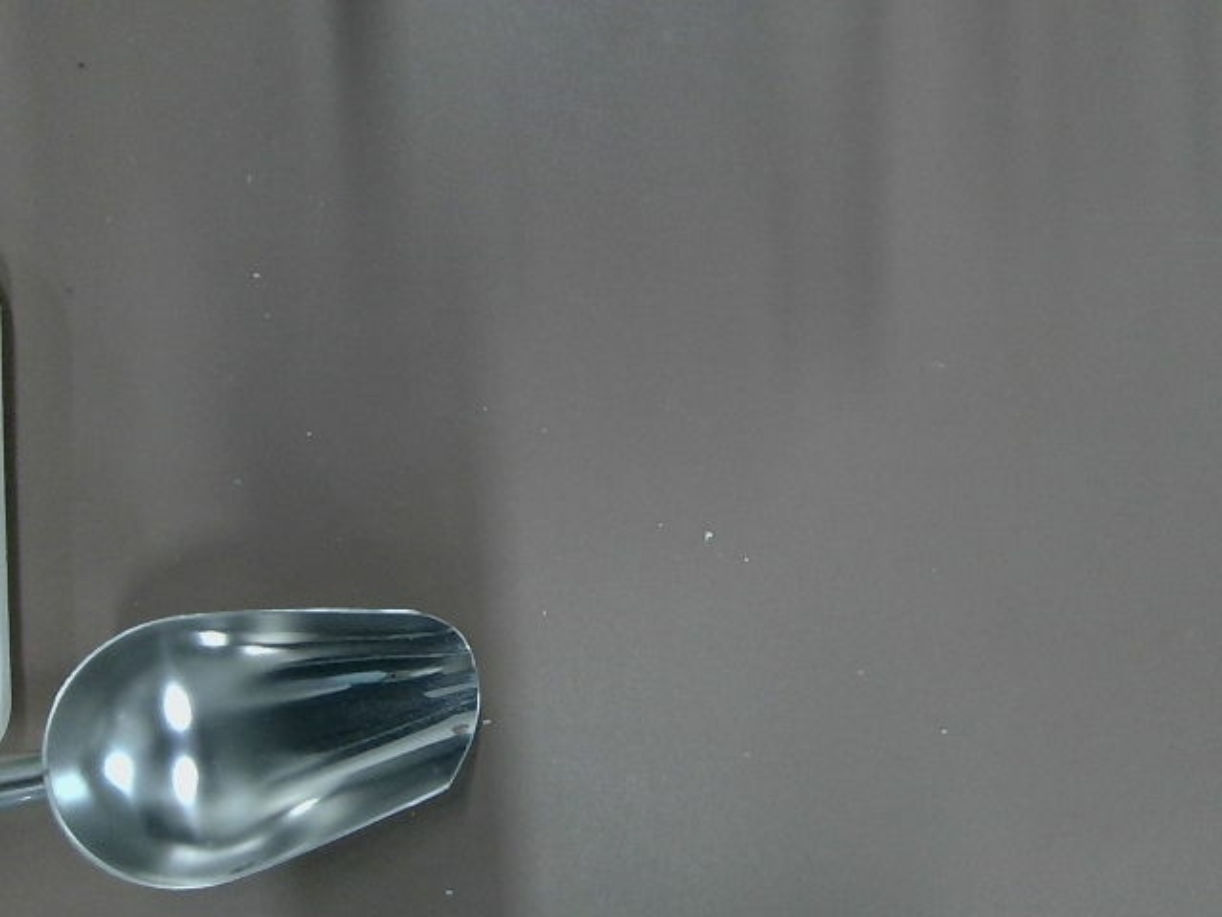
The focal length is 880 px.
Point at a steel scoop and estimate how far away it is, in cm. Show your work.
Position in the image: (270, 734)
Opposite edges: (232, 611), (248, 876)
Span in the image = sqrt((248 - 232)**2 + (876 - 611)**2) = 265 px
Physical span ~ 9.5 cm
Depth = focal length * physical span / span in the image = 880 * 9.5 / 265 = 31.5 cm
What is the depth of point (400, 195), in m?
0.340
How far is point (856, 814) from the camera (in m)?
0.350
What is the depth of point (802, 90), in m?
0.335
